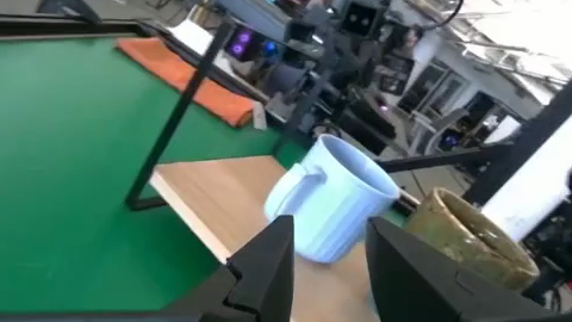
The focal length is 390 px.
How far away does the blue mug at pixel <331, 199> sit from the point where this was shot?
roughly 0.309 metres
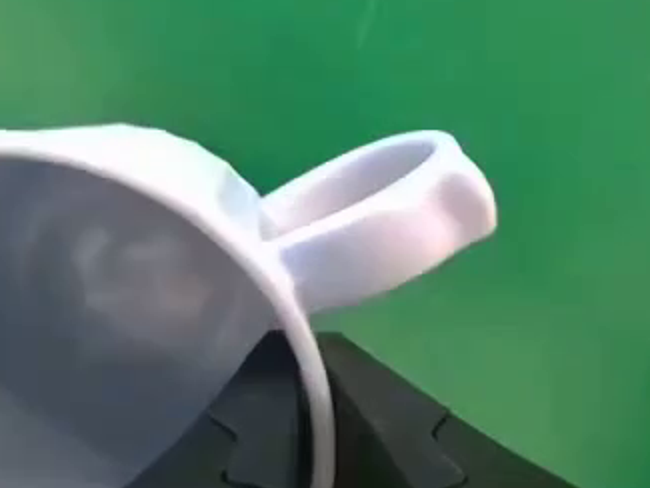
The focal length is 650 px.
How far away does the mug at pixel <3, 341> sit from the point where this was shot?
roughly 0.132 metres
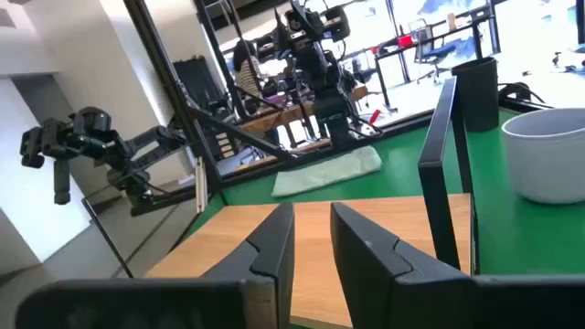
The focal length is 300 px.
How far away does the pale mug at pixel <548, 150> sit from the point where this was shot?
roughly 0.319 metres
